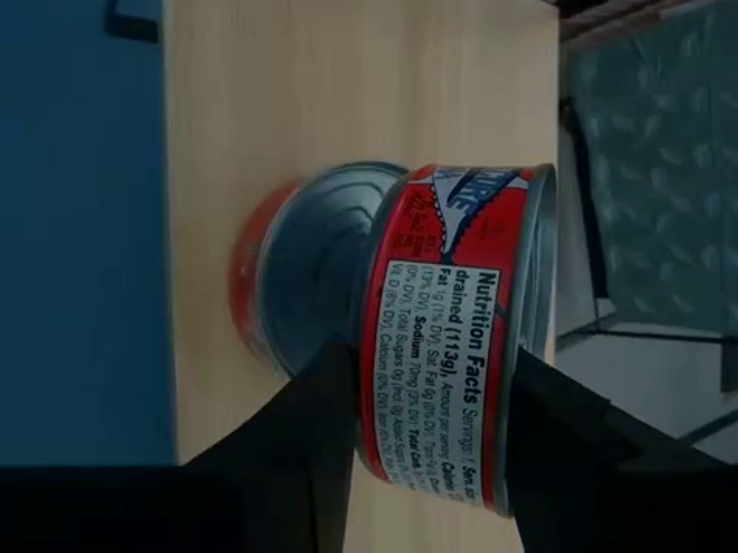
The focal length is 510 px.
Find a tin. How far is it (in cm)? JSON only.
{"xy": [456, 283], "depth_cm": 9.2}
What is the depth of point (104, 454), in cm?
29.2
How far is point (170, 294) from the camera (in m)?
0.170
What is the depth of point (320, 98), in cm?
19.2
